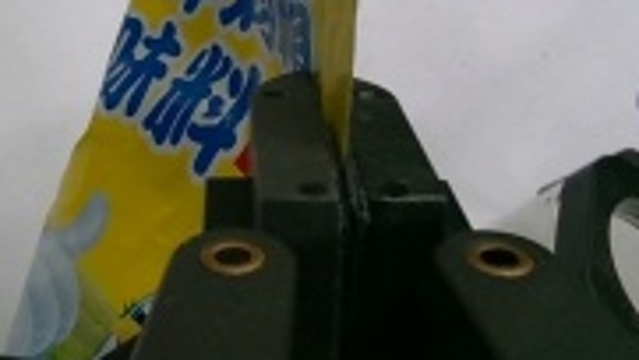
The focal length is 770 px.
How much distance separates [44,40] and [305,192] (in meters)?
0.210

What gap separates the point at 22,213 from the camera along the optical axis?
23.3cm

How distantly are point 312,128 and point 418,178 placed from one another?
1.7cm

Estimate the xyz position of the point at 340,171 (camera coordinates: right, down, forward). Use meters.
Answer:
(0.002, -0.001, 0.092)

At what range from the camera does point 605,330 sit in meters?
0.067

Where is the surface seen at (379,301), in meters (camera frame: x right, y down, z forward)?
(0.006, 0.013, 0.086)

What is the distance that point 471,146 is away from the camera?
367mm

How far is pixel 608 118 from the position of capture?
44.1cm

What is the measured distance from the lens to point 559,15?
46.3 cm

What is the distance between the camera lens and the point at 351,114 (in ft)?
0.334

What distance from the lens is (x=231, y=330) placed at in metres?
0.065

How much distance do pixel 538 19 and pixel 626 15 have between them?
89 mm

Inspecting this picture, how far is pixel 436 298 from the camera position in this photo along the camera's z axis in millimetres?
78

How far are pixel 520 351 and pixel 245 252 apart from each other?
0.089 ft

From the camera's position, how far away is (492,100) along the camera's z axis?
1.286 ft

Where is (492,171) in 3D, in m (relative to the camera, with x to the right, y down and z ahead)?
(0.079, -0.005, 0.367)

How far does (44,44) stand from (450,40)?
0.212m

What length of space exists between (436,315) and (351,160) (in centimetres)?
2.3
